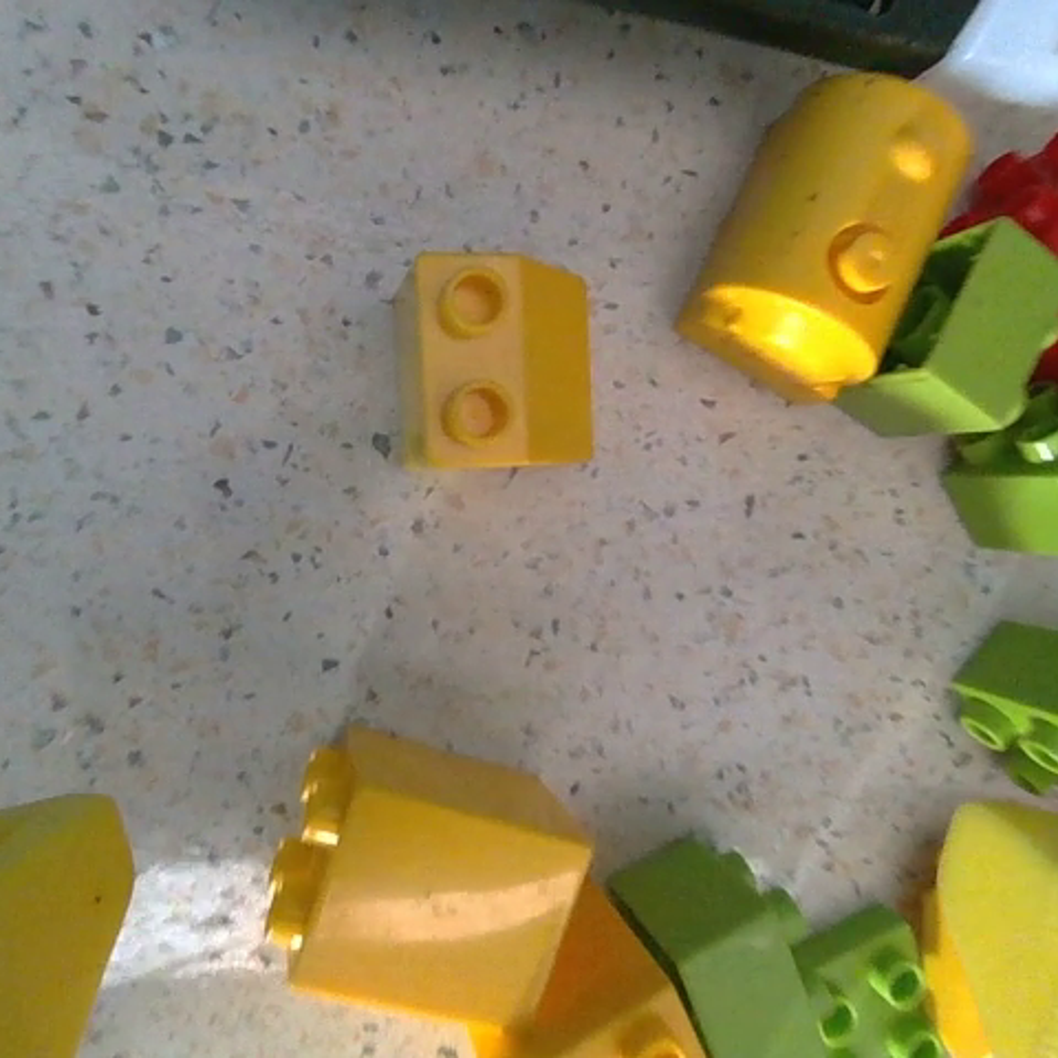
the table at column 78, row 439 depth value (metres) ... 0.140
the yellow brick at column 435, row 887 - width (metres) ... 0.048
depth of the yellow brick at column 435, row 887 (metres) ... 0.126
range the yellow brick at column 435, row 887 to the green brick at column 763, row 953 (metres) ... 0.058
